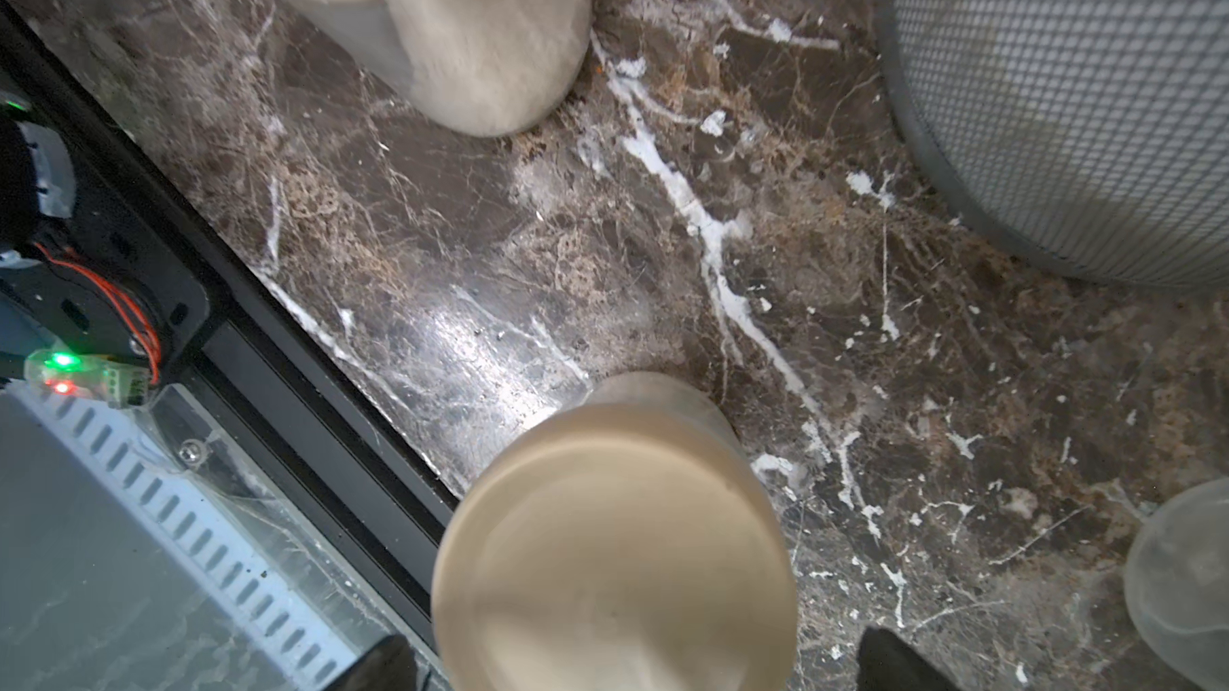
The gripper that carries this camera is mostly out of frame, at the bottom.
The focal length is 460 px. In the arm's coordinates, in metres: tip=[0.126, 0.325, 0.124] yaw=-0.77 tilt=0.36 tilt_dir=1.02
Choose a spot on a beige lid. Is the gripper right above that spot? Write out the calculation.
Beige lid: at (614, 605)
Where the gripper would land: (641, 647)
Offset right in the image: about -0.006 m
Offset up in the image: about 0.009 m
Image right, in the arm's axes = (cos(yaw), sin(yaw)) = (cos(-0.77), sin(-0.77)) = (0.718, -0.696)
Image up, in the arm's axes = (-sin(yaw), cos(yaw)) = (0.696, 0.718)
Move = offset right * image right + offset up * image up = -0.006 * (0.718, -0.696) + 0.009 * (0.696, 0.718) = (0.002, 0.011) m
Target = tip + move = (0.126, 0.325) + (0.002, 0.011) = (0.128, 0.336) m
Distance to move = sqrt(0.002^2 + 0.011^2) = 0.011 m
Lined up (within 0.02 m)? 0.011 < 0.02, so yes
